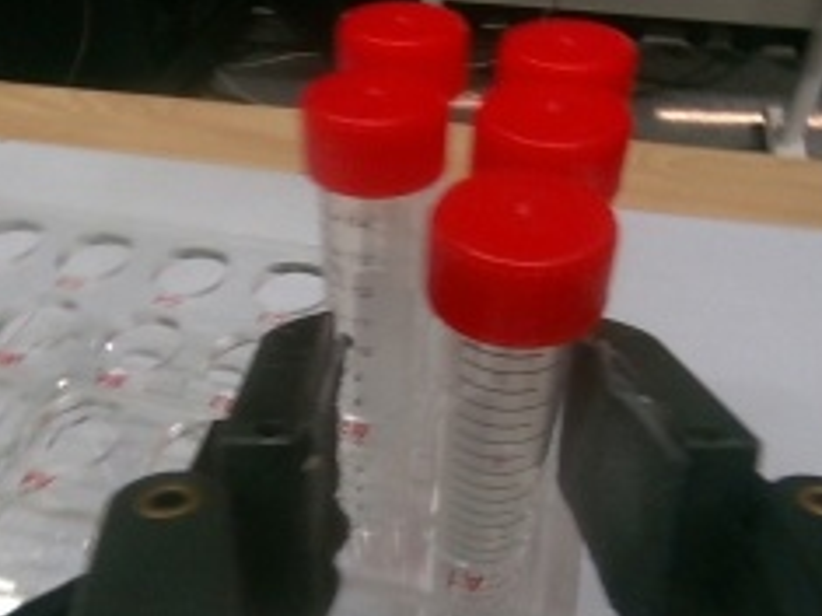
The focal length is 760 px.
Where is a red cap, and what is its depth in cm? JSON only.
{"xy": [522, 225], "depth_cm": 8.1}
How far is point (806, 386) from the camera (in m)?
0.233
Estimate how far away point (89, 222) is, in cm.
18.4
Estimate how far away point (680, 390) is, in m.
0.079
